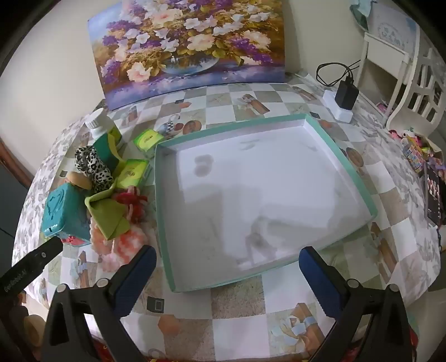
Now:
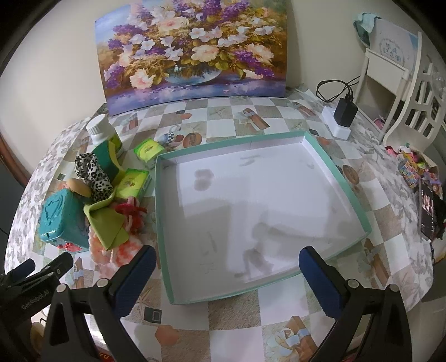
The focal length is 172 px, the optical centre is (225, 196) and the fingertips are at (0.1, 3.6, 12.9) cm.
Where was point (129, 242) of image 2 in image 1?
[130, 232]
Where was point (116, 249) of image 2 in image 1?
[117, 239]
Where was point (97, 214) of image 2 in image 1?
[98, 204]
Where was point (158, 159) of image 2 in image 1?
[158, 148]
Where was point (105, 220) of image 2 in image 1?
[106, 210]
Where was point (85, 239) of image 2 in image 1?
[86, 230]
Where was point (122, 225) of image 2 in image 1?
[123, 215]
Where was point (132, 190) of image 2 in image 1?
[132, 180]
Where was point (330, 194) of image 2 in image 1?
[334, 176]
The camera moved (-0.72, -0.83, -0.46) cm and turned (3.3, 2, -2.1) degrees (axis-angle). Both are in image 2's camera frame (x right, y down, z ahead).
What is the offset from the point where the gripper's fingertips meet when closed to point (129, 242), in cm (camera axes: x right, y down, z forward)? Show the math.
Same point in image 1: (130, 232)
Lens distortion: too large to triangulate
Estimated depth: about 19.9 cm
Right of the camera: about -13.0 cm
Down from the camera: about 6.2 cm
Offset = (right, down, depth) - fingertips = (-13.0, 6.2, 19.9) - (0.1, 3.6, 12.9) = (-13.1, 2.6, 7.0) cm
Between the fingers? no
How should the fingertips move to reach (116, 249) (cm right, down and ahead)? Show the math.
Same point in image 1: (117, 239)
Lens distortion: too large to triangulate
Estimated depth: about 18.2 cm
Right of the camera: about -14.2 cm
Down from the camera: about 7.0 cm
Offset = (right, down, depth) - fingertips = (-14.2, 7.0, 18.2) - (0.1, 3.6, 12.9) = (-14.3, 3.4, 5.3) cm
Between the fingers? no
